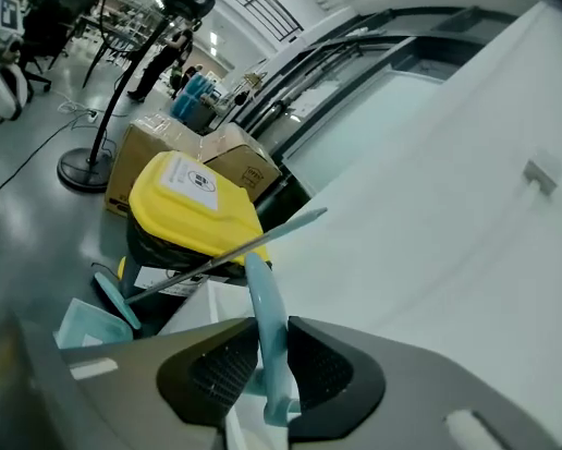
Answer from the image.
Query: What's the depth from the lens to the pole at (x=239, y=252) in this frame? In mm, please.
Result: ~327 mm.
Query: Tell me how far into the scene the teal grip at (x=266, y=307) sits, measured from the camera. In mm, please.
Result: ~103 mm.
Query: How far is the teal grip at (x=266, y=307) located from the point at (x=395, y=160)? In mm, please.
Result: ~430 mm.
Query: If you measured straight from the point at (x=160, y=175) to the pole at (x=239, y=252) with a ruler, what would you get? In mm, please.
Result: ~248 mm.
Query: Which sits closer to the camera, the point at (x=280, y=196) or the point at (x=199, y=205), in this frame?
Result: The point at (x=199, y=205).
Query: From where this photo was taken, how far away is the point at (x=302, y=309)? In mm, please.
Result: ~359 mm.
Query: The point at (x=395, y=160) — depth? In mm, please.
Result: ~342 mm.
